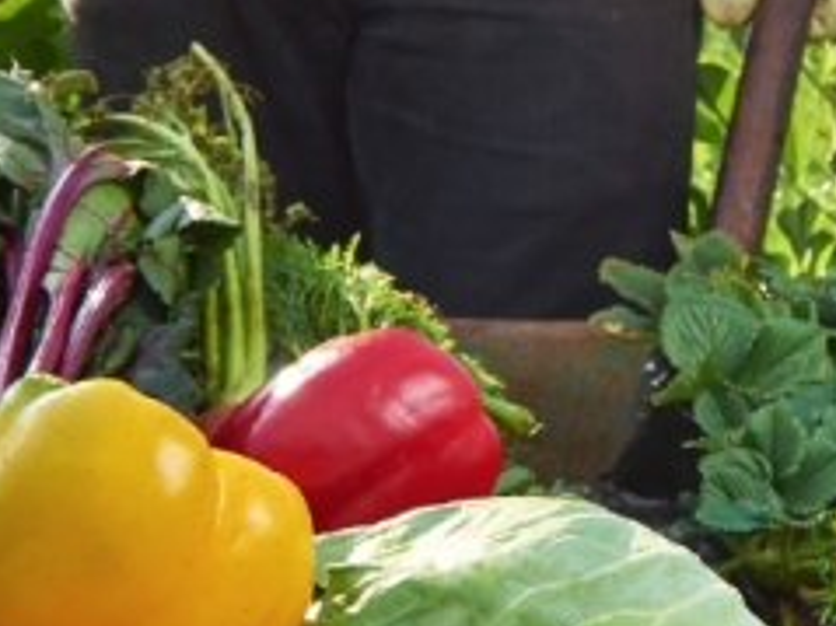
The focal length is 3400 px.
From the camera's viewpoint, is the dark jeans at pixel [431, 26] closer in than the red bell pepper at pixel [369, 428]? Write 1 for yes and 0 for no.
0
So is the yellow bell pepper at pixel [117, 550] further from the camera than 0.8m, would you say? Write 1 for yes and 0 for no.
1
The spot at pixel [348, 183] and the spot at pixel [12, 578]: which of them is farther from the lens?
the spot at pixel [348, 183]
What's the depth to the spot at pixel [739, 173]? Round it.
1.7m
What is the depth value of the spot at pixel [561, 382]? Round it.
1.6m
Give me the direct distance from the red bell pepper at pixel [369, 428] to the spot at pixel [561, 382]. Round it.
0.4m
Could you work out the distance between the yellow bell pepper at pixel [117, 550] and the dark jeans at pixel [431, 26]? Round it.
0.7m
